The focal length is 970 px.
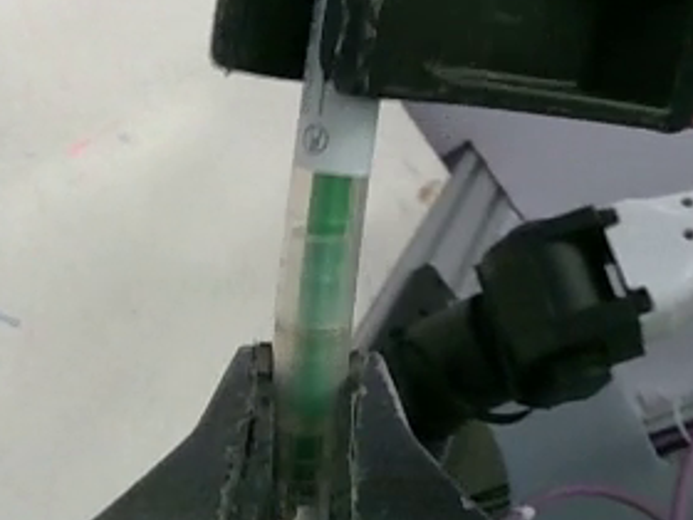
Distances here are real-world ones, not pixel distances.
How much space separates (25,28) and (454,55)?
37.8cm

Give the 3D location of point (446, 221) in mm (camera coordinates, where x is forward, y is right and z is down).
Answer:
(711, 74, -29)

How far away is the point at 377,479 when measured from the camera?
0.097 m

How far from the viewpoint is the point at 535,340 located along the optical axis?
1.530 feet

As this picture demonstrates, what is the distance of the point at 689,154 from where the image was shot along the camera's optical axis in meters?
0.754

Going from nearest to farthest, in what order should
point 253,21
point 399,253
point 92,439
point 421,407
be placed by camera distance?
point 253,21 → point 92,439 → point 421,407 → point 399,253

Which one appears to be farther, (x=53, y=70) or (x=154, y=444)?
(x=53, y=70)

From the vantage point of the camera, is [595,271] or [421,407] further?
[421,407]

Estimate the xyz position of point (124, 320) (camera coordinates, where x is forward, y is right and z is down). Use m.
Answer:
(0.424, -0.096, 0.026)

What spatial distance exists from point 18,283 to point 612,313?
264mm

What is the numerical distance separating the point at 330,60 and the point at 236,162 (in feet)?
1.441

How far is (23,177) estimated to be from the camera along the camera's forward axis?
41.3 cm

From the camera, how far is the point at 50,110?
1.454 feet

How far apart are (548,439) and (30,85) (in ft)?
1.399

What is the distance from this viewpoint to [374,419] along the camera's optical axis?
0.375 ft

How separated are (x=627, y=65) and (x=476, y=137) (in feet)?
2.134

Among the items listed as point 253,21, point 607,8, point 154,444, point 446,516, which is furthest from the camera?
point 154,444

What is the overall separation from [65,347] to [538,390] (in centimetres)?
22.4

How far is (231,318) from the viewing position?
47.9 centimetres

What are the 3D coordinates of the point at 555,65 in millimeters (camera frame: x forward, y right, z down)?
(148, 33, -30)

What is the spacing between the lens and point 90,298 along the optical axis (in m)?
0.414

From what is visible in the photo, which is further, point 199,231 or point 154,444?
point 199,231

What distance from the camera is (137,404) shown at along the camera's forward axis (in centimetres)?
40.8
